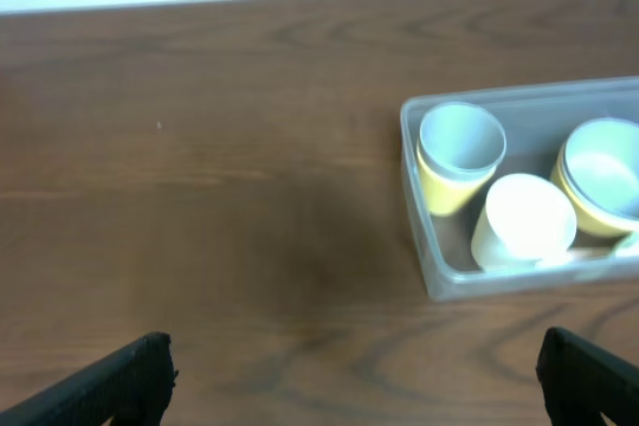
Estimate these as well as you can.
- the cup near <462, 135> lateral position vs fingertips: Right by 0.11 meters
- the cup near <462, 135> range from camera: 0.36 meters
